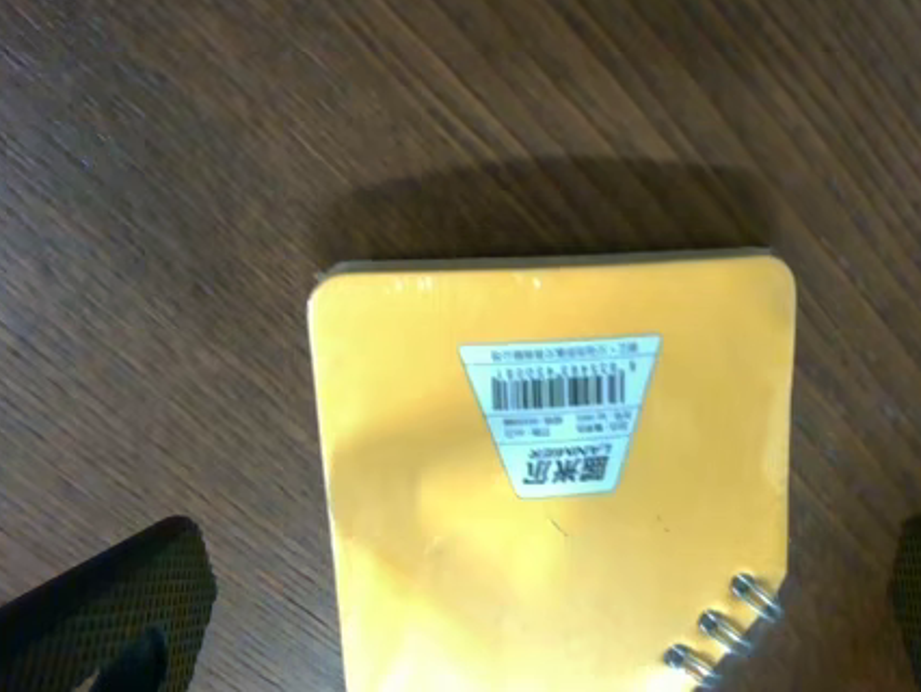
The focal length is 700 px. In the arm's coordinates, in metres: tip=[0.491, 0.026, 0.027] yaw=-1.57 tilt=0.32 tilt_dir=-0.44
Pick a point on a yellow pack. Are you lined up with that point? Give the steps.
Yellow pack: pixel (552, 396)
Where the gripper would land: (536, 483)
Offset right in the picture ≈ 0.003 m
Offset up in the picture ≈ 0.015 m
Picture right, in the arm's axes = (cos(yaw), sin(yaw)) = (cos(-1.57), sin(-1.57)) = (0.001, -1.000)
Picture up, in the arm's axes = (-sin(yaw), cos(yaw)) = (1.000, 0.001)
Move = offset right × picture right + offset up × picture up = 0.003 × (0.001, -1.000) + 0.015 × (1.000, 0.001) = (0.015, -0.003) m
New position = tip + move = (0.491, 0.026) + (0.015, -0.003) = (0.506, 0.023) m
Distance to move = √(0.015² + (-0.003)²) = 0.015 m
Lined up (within 0.02 m)? 0.015 < 0.02, so yes
